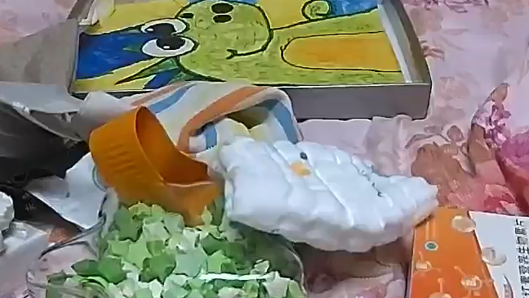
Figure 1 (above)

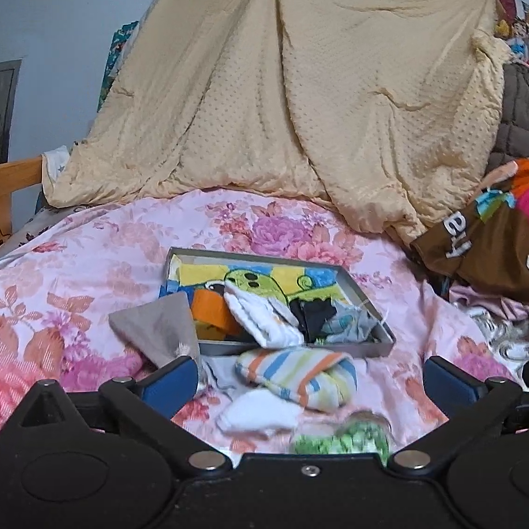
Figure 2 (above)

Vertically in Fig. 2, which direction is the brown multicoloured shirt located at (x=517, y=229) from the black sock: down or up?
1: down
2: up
2: up
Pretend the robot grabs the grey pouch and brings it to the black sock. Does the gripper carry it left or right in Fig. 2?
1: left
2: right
2: right
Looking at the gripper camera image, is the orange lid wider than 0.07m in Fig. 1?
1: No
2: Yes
1: No
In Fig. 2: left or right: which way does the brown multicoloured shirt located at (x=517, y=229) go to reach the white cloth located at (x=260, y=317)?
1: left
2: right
1: left
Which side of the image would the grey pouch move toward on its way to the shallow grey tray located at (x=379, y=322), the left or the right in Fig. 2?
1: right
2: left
1: right
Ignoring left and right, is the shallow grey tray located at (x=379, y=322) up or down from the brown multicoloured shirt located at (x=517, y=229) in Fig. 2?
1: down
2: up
1: down
